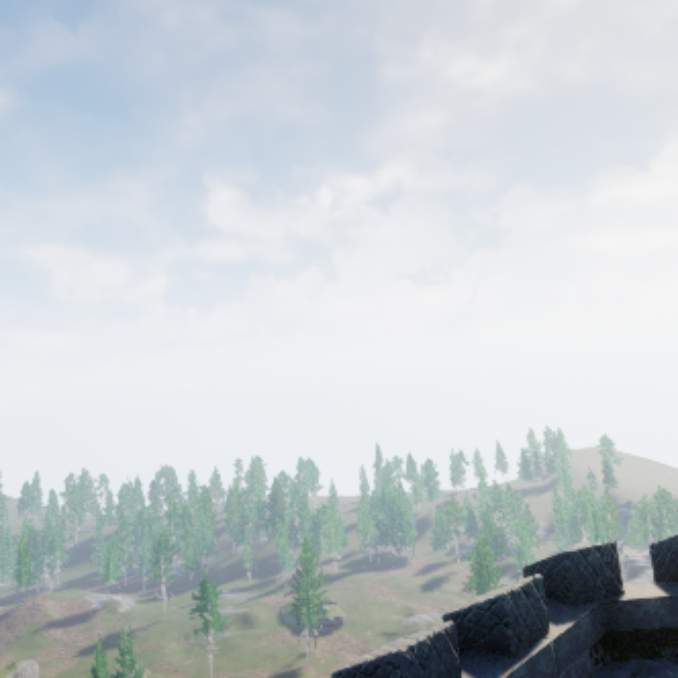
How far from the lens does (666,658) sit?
1336 centimetres

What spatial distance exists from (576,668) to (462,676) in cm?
301

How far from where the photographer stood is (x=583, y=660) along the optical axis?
1233 cm

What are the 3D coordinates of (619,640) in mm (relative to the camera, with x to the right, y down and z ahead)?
(5117, 5529, 13332)

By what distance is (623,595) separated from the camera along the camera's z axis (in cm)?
1368

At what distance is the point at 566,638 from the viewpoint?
39.0 feet

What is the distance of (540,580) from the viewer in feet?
38.8

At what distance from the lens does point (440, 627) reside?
31.1ft

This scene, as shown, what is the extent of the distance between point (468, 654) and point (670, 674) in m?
4.19

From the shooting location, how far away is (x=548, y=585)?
13.6m

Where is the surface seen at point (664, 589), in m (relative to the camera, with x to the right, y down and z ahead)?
(6.24, 4.79, 13.95)

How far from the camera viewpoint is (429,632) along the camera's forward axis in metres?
9.34

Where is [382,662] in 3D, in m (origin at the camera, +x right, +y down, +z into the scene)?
(0.48, 4.07, 8.86)

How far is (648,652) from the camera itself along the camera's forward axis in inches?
526

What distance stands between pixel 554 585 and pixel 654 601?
182cm
